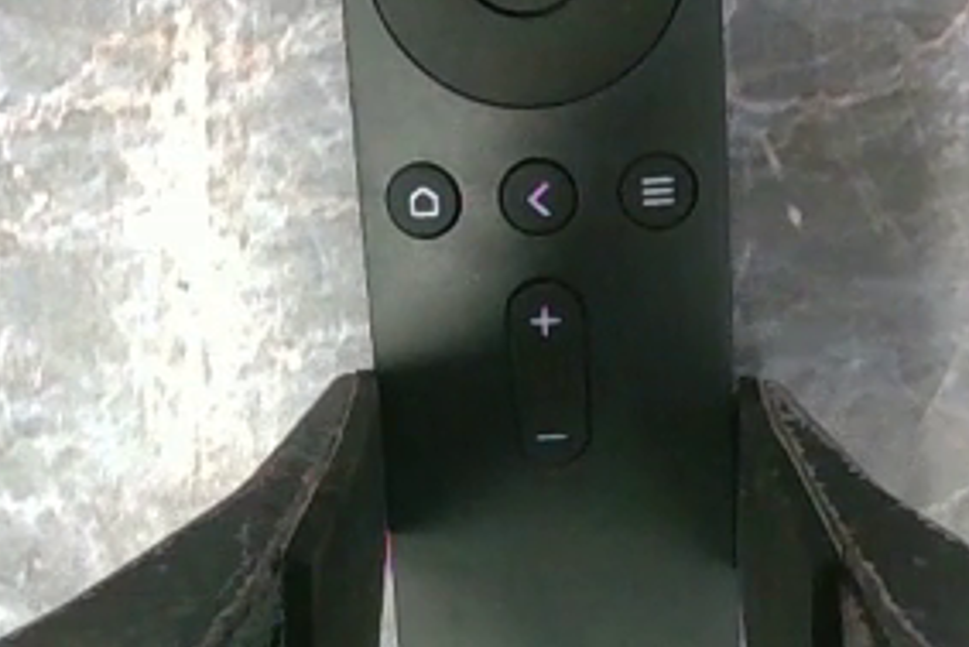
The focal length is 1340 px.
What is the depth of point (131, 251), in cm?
15.4
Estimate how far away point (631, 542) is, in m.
0.143
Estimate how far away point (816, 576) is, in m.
0.093
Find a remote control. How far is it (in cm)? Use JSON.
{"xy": [539, 107], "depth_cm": 13.3}
